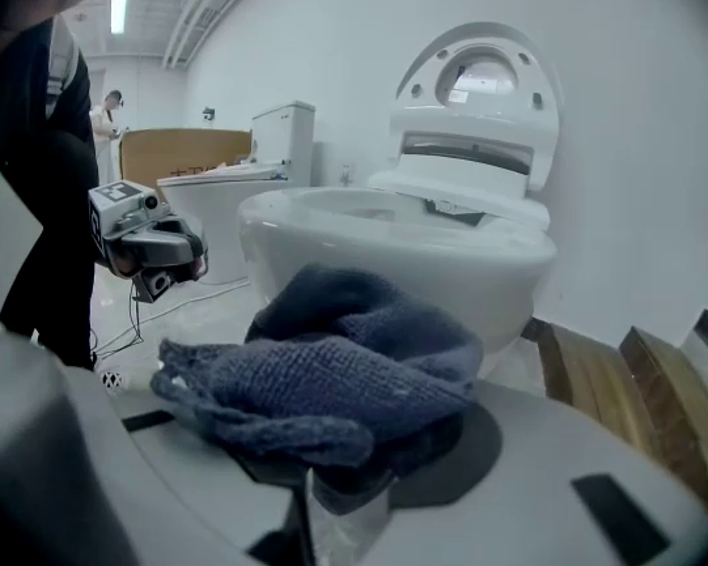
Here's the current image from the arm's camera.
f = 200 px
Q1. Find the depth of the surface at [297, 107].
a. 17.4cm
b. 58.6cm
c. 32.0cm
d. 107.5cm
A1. b

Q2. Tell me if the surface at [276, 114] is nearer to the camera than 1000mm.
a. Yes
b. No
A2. a

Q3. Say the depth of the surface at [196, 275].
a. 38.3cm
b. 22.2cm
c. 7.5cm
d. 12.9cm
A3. b

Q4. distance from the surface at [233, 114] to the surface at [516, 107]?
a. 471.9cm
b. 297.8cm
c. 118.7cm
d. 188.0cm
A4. d

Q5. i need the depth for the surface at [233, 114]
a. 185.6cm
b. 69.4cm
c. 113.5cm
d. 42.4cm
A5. c

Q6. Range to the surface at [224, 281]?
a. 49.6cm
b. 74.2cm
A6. b

